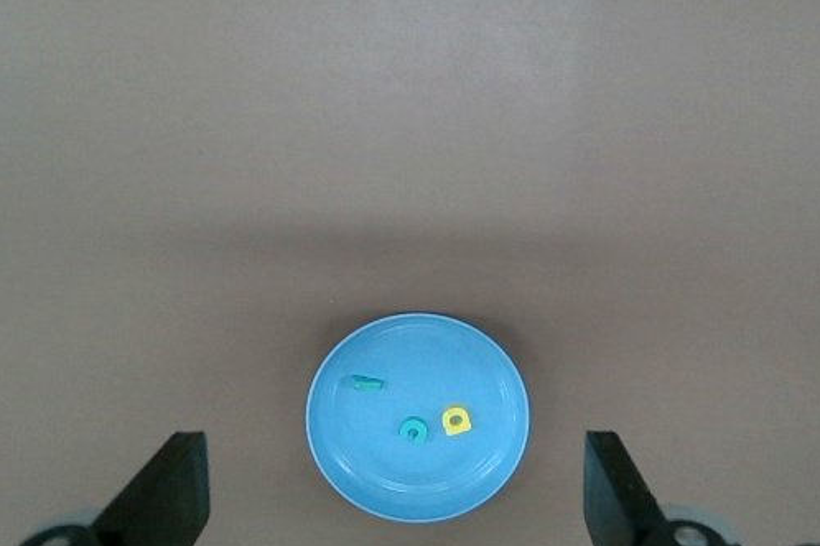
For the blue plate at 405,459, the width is 19.6 cm.
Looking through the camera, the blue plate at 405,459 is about 58.8 cm away.
